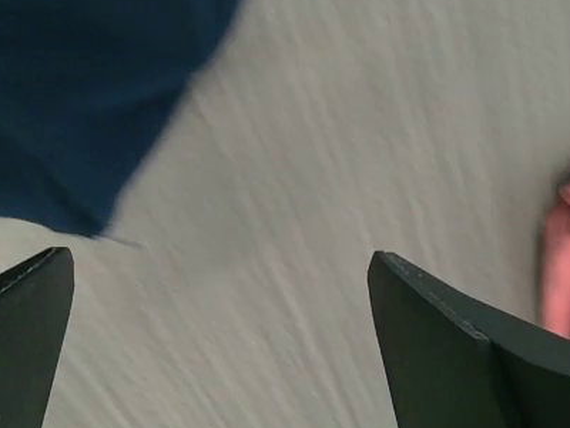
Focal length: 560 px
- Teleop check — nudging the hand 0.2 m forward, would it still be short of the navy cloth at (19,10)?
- nope
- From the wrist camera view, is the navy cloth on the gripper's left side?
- yep
